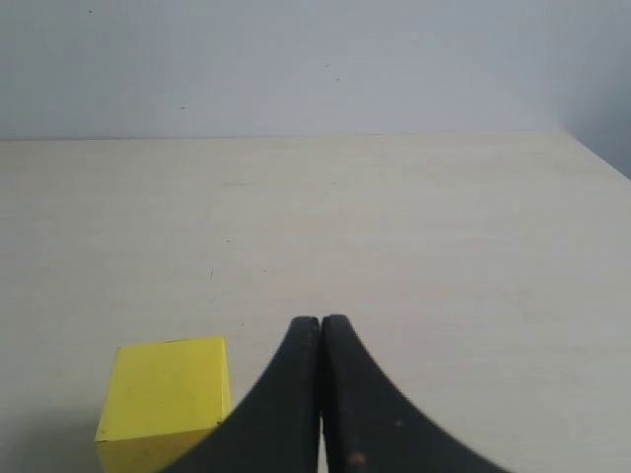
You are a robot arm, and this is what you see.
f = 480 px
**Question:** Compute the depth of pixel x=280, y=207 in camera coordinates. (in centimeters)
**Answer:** 49.9 centimeters or so.

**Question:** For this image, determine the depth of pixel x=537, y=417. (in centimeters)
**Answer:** I'd estimate 29.6 centimeters.

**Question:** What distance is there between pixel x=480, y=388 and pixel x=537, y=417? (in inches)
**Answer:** Just about 1.4 inches.

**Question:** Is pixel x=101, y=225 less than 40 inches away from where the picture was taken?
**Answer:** yes

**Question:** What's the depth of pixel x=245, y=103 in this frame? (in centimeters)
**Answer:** It's 63.2 centimeters away.

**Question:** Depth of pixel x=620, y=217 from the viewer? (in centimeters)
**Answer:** Approximately 49.0 centimeters.

